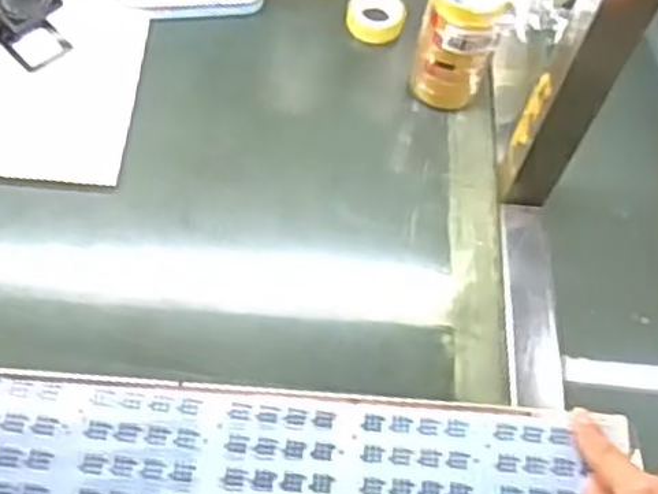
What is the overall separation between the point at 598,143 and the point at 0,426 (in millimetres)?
450

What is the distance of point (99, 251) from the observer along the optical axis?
0.528 m

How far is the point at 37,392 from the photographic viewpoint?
45.4 cm

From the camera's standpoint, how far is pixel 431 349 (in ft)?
1.705

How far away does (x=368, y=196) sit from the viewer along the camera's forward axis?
564 millimetres

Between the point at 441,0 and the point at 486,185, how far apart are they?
0.126m

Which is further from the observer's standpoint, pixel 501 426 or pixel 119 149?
pixel 119 149

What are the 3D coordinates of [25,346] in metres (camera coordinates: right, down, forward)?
(-0.183, 0.060, 0.500)

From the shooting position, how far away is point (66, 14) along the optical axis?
0.607 m

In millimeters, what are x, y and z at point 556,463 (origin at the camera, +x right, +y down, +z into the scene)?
(127, 122, 486)

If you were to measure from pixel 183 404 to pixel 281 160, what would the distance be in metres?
0.181

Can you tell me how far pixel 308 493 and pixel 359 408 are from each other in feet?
0.187

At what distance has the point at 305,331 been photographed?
515 millimetres

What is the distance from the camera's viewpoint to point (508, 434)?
0.491 metres

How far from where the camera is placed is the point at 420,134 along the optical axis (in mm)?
603

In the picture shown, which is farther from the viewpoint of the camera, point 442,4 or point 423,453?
point 442,4

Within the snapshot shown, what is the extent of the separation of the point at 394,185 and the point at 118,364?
0.214 metres

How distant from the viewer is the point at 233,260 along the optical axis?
53.2 cm

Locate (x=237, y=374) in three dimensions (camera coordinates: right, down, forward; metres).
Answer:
(-0.054, 0.074, 0.494)

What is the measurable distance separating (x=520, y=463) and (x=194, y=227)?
24.2 cm

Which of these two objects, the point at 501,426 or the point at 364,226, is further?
the point at 364,226
